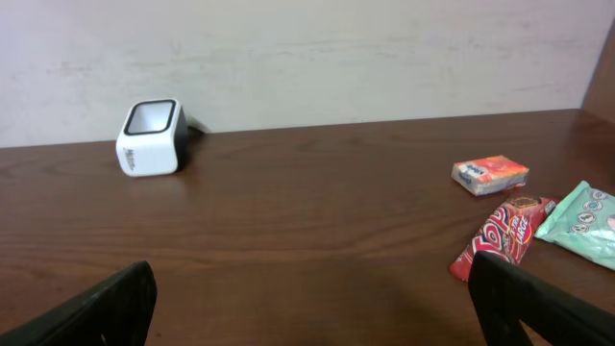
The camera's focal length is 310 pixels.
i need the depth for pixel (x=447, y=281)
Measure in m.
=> Around 0.286 m
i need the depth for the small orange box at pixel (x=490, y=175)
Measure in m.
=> Around 0.382 m
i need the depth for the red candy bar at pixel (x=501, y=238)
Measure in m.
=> Around 0.305 m
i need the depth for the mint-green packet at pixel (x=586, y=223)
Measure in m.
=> Around 0.298 m
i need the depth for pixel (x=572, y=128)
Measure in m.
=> Around 0.536 m
